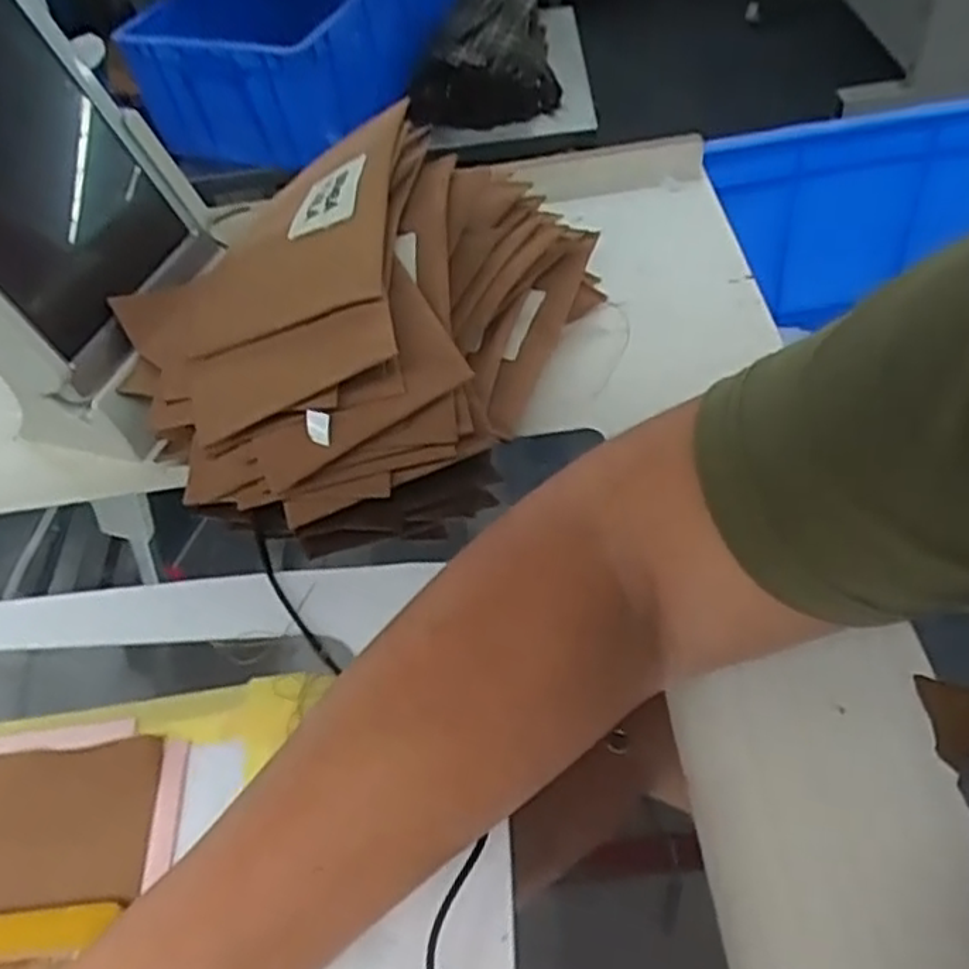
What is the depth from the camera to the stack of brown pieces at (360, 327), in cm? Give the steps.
Edge pixels: (188, 506), (586, 229)
Actual span parallel to the image plane ≈ 27.0 cm
Apparent span = sqrt((586 - 188)^2 + (506 - 229)^2) = 485 px
Focal length ≈ 880 px
Distance = focal length * actual span / apparent span = 880 * 27.0 / 485 = 49.0 cm
